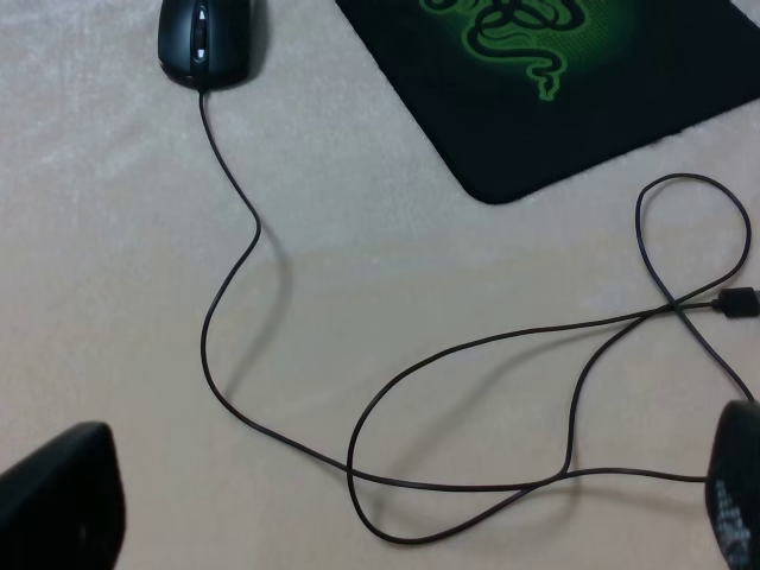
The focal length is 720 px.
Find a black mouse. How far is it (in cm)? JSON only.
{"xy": [204, 35], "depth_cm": 45.5}
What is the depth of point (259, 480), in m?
0.34
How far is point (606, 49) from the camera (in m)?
0.48
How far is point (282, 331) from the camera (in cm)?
37.5
